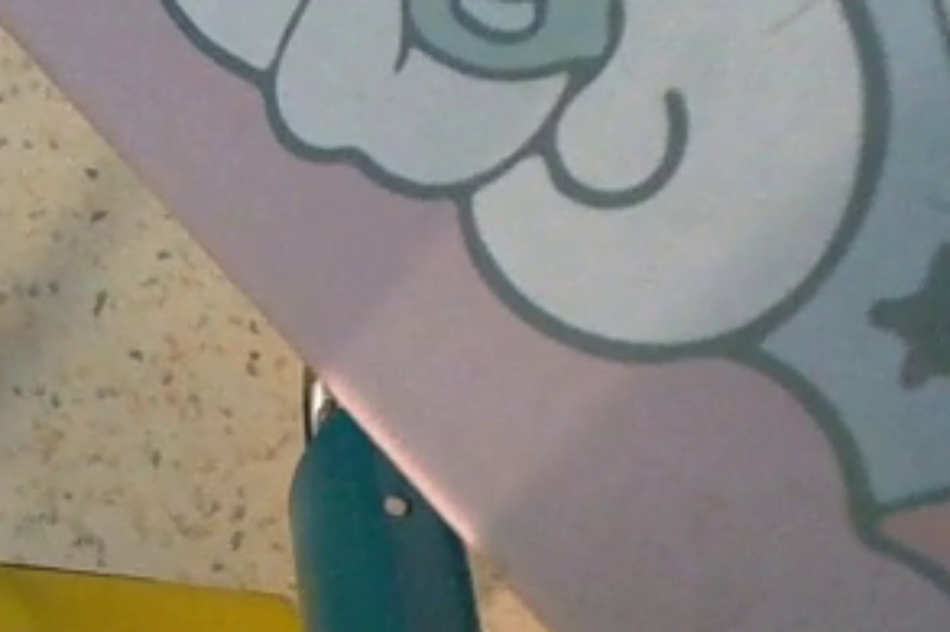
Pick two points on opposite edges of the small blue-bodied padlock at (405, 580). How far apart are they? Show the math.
Physical size ≈ 1.3 cm
Opposite edges: (299, 594), (469, 572)
Apparent size = √((469 − 299)² + (594 − 572)²) = 171 px
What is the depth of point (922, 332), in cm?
5.0
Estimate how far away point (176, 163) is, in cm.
7.7
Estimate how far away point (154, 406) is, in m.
0.192
